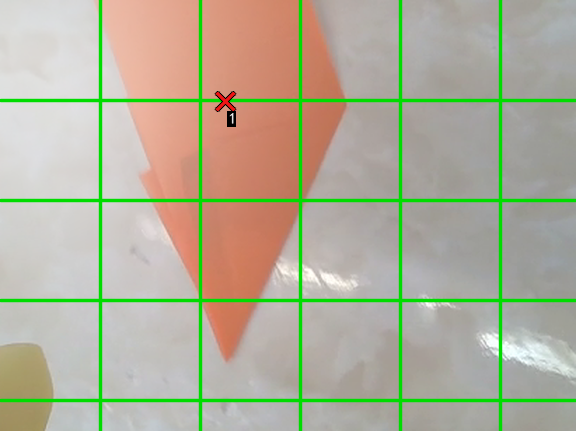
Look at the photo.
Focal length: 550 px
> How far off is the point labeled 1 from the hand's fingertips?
roughly 16.5 centimeters
